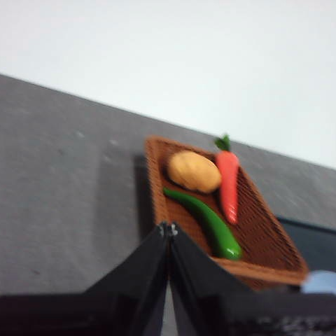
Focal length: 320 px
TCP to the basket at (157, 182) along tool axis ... 275 millimeters
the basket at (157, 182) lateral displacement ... Left: 15 millimeters
